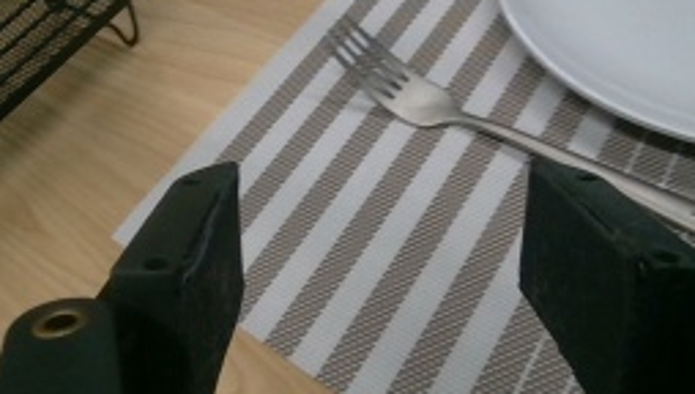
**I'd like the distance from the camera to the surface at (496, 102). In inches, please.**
approximately 9.8 in

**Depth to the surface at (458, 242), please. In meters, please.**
approximately 0.219 m

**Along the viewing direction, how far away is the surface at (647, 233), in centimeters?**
approximately 7.6 cm

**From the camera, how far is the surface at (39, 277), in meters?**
approximately 0.237 m

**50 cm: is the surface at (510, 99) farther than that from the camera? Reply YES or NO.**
NO

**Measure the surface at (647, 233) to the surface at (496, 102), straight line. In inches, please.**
approximately 7.1 in

